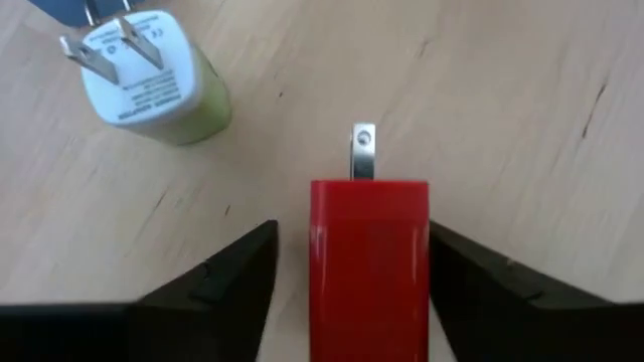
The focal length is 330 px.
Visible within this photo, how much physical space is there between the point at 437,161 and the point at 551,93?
0.162ft

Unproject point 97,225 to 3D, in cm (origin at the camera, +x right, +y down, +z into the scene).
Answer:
(-8.2, 1.7, 11.9)

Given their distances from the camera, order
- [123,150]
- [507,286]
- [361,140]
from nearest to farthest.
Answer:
[507,286] → [361,140] → [123,150]

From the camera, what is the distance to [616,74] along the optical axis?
0.118 metres

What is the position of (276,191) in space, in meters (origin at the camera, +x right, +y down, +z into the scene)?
(-0.016, 0.004, 0.118)

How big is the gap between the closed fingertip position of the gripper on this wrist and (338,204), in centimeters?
3.1

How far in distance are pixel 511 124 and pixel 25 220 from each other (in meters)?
0.182

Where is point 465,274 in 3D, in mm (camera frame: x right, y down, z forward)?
(34, 22, 76)

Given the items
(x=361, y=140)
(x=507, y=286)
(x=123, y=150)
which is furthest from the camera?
(x=123, y=150)

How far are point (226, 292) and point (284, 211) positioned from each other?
5.6cm

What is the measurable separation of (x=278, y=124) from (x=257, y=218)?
35 millimetres

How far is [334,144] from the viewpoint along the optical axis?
0.119 m

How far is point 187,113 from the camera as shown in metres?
0.093

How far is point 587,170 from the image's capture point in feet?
0.379

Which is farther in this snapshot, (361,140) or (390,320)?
(361,140)

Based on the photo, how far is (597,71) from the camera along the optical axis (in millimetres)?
119

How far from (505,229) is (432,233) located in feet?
0.131

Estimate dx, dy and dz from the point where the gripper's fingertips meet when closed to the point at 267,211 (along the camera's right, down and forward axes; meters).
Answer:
(-0.030, -0.007, 0.009)

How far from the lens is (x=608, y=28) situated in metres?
0.120

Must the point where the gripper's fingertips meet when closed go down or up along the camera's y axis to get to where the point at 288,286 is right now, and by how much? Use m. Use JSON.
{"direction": "down", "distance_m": 0.019}

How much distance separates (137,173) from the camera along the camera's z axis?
4.74 inches

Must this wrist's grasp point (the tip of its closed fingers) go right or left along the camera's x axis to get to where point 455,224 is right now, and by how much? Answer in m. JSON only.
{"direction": "right", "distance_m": 0.037}

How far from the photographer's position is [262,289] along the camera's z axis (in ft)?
0.279

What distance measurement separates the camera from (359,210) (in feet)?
0.267

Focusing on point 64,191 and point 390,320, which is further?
point 64,191

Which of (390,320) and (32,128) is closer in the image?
(390,320)

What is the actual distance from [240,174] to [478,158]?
86mm
